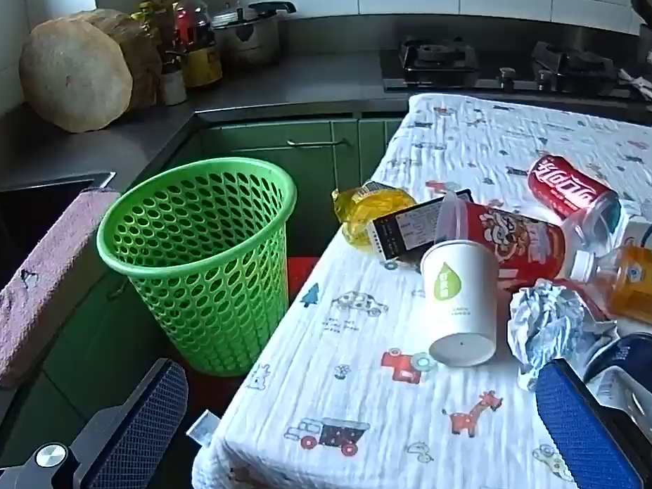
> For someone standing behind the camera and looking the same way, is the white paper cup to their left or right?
right
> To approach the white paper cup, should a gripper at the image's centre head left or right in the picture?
right
